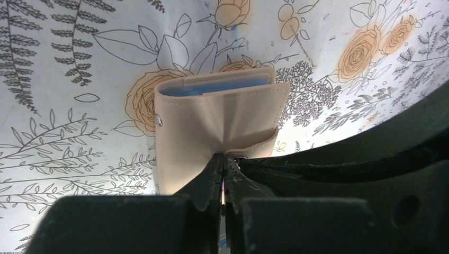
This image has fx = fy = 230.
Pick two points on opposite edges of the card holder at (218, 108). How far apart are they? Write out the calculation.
Physical size ~ 7.4 cm
Edges: (156, 138), (276, 123)
Size in pixels = sqrt((276 - 156)**2 + (138 - 123)**2) = 121 px
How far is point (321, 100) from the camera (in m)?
0.184
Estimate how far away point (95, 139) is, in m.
0.114
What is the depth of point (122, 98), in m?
0.107
